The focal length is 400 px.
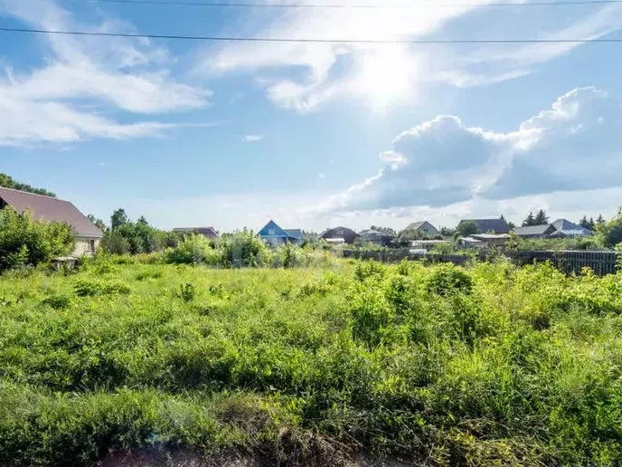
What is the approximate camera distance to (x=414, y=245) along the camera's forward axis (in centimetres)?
3779

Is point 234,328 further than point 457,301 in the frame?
No

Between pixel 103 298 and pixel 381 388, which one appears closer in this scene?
pixel 381 388

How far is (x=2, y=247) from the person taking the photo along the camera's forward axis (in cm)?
1355

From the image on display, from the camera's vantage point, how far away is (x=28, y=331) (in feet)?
14.3

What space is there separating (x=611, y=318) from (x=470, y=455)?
4030mm

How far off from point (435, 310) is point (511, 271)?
4954 mm

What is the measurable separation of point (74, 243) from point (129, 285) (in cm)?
1172

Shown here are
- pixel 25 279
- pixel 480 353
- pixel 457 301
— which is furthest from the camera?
pixel 25 279

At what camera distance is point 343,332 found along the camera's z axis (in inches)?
177

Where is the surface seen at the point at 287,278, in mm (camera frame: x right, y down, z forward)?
(-649, 1195, 10246)

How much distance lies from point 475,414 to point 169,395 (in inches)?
94.4

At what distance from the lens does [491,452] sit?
2.64 meters

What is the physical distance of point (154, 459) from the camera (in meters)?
2.45

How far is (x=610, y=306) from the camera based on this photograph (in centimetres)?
595

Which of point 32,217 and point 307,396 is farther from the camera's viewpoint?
point 32,217

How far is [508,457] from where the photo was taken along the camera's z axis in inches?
103

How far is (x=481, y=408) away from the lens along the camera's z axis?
10.1 feet

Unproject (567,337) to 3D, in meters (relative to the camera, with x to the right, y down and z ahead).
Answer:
(2.77, 1.16, 4.64)

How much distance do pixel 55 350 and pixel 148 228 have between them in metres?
29.1

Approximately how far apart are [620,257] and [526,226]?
63.2 meters

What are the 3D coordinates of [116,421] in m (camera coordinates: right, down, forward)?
(-1.40, 1.35, 2.65)

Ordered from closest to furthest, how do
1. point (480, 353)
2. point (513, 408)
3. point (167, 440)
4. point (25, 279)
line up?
point (167, 440) < point (513, 408) < point (480, 353) < point (25, 279)
